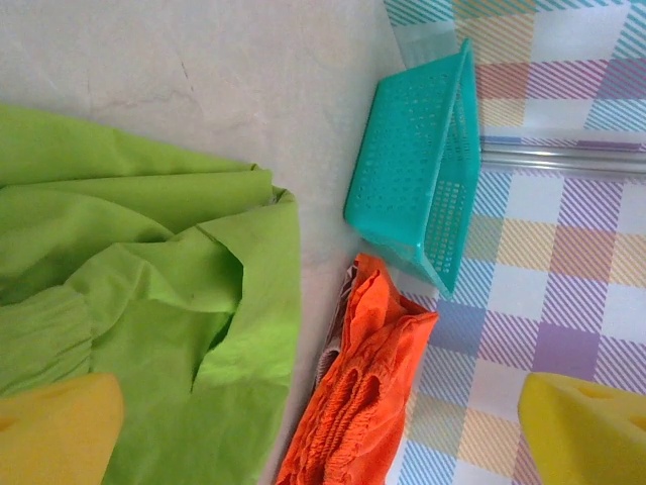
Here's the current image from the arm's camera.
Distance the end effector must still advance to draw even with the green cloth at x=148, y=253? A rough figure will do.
9 centimetres.
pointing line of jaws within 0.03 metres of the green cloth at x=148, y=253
Nope.
